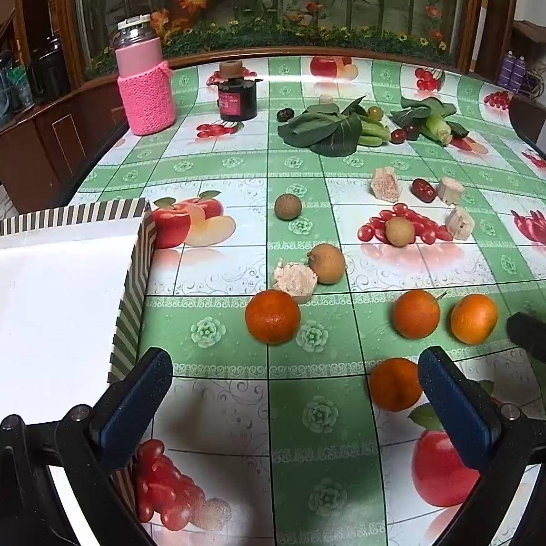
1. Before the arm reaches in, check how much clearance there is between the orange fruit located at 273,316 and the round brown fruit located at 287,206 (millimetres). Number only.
88
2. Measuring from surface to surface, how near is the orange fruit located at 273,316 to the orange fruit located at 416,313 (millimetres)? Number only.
57
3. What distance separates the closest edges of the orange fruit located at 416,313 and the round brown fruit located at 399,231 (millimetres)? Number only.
62
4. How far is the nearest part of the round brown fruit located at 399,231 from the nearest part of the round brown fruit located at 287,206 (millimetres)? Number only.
71
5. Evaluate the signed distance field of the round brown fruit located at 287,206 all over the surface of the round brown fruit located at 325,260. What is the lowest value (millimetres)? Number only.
51
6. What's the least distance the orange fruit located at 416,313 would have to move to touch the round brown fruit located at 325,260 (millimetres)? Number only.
41
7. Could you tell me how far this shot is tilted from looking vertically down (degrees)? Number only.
38
